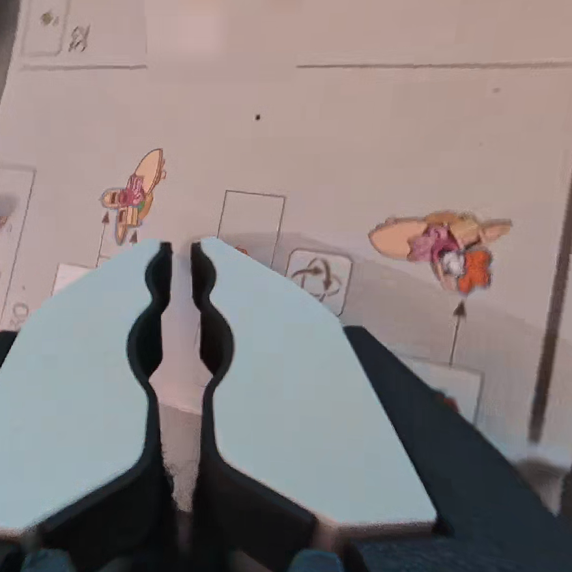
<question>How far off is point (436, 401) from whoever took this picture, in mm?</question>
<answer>86 mm.</answer>
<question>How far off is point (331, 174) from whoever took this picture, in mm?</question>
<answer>141 mm.</answer>
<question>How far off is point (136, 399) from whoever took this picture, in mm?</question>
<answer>78 mm.</answer>
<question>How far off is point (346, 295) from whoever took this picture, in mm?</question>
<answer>137 mm.</answer>
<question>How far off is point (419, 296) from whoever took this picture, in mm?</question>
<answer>133 mm.</answer>
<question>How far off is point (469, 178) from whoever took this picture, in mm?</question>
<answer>134 mm.</answer>
